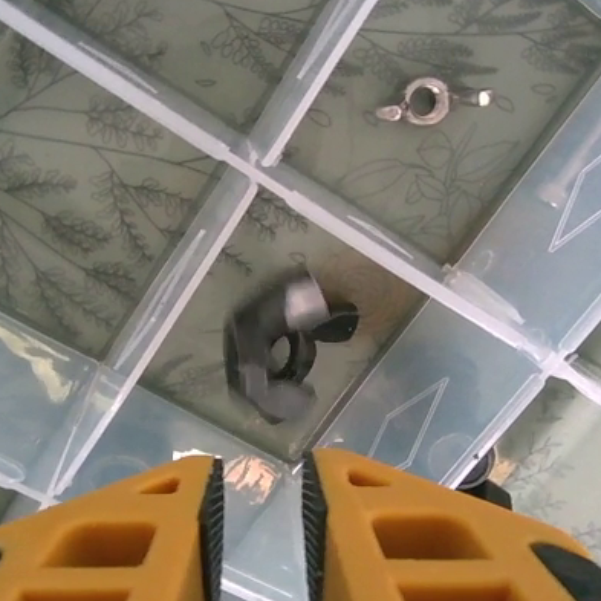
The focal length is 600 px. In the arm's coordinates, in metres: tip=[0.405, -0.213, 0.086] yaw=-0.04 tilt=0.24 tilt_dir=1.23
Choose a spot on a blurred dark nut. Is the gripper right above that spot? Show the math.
Blurred dark nut: pixel (282, 347)
Going straight down, the gripper lands at: (244, 333)
Gap right in the picture ≈ 0.010 m
Gap up in the picture ≈ -0.006 m
Picture right, in the arm's axes = (cos(yaw), sin(yaw)) = (cos(-0.04), sin(-0.04)) = (0.999, -0.040)
Picture up, in the arm's axes = (-sin(yaw), cos(yaw)) = (0.040, 0.999)
Move = gap right × picture right + gap up × picture up = 0.010 × (0.999, -0.040) + (-0.006) × (0.040, 0.999) = (0.010, -0.006) m
Goal = tip + move = (0.405, -0.213) + (0.010, -0.006) = (0.415, -0.219) m
Distance to move = √(0.010² + (-0.006)²) = 0.012 m
Lined up (within 0.02 m)? 0.012 < 0.02, so yes
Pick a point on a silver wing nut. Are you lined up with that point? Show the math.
Silver wing nut: pixel (427, 98)
Going straight down, the gripper lands at: (244, 333)
Gap right in the picture ≈ 0.048 m
Gap up in the picture ≈ 0.060 m
Picture right, in the arm's axes = (cos(yaw), sin(yaw)) = (cos(-0.04), sin(-0.04)) = (0.999, -0.040)
Picture up, in the arm's axes = (-sin(yaw), cos(yaw)) = (0.040, 0.999)
Move = gap right × picture right + gap up × picture up = 0.048 × (0.999, -0.040) + 0.060 × (0.040, 0.999) = (0.050, 0.058) m
Goal = tip + move = (0.405, -0.213) + (0.050, 0.058) = (0.455, -0.155) m
Distance to move = √(0.050² + 0.058²) = 0.077 m
Lined up (within 0.02 m)? 0.077 ≥ 0.02, so no
